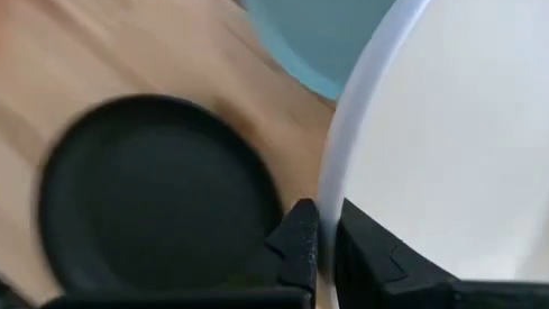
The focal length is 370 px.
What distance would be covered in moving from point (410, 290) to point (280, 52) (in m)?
0.22

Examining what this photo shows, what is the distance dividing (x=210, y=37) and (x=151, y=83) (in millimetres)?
59

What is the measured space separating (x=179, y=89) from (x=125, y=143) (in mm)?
58

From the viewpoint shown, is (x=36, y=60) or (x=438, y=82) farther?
(x=36, y=60)

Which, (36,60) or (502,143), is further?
(36,60)

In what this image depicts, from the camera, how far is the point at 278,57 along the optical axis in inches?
9.87

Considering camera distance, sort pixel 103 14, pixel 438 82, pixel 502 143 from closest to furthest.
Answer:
pixel 438 82 < pixel 502 143 < pixel 103 14

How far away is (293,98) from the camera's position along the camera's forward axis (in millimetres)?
264

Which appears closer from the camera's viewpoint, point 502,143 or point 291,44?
point 502,143

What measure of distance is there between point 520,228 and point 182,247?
0.766ft

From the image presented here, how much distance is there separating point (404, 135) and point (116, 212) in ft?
0.84

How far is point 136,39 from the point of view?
0.917 feet

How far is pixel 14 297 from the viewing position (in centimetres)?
33.2

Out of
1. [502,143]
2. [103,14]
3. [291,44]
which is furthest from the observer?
[103,14]

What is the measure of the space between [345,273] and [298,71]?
0.19 metres

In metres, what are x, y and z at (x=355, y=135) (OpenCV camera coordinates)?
(0.020, -0.005, 0.091)

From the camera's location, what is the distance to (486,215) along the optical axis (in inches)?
5.57

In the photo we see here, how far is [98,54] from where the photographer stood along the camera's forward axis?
28.7cm

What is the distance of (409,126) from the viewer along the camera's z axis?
4.50 inches

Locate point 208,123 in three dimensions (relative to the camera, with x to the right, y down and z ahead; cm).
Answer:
(-4.6, -2.2, 25.8)

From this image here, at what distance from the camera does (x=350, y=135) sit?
9.1 cm

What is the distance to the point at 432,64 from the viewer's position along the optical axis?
0.11 metres

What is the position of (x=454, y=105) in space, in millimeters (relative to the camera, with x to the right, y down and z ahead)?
(60, -17, 119)
